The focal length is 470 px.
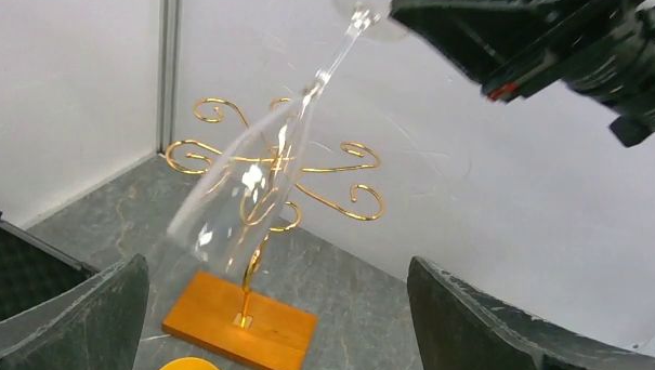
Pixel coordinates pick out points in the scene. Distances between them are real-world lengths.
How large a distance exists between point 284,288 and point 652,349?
1.664ft

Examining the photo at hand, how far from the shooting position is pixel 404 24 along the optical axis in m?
0.32

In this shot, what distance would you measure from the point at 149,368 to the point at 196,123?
544 mm

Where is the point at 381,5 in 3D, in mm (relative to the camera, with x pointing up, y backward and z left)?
(118, -319, -35)

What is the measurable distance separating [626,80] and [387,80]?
0.48 metres

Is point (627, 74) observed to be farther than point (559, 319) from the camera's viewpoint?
No

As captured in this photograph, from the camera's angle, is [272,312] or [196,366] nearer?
[196,366]

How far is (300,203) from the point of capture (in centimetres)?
95.8

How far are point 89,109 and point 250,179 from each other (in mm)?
669

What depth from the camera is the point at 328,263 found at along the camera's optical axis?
872 mm

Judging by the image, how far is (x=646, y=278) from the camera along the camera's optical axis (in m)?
0.74

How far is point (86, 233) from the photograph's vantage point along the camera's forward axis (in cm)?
78.0

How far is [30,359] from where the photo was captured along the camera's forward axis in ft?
0.24

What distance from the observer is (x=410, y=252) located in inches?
35.66

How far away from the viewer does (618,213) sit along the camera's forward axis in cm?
71.6

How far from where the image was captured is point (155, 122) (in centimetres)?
100.4

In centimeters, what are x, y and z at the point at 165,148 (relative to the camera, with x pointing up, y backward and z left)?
(8.2, -103.9, 36.9)

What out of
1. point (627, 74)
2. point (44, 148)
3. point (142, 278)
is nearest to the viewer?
point (142, 278)

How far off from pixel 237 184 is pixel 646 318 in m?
0.77

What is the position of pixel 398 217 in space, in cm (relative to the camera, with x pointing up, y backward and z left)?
(-6.3, -88.3, -13.0)

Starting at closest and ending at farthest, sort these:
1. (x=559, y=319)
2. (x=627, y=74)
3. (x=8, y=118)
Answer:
(x=627, y=74), (x=8, y=118), (x=559, y=319)

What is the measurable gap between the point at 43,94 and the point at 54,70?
0.138 ft
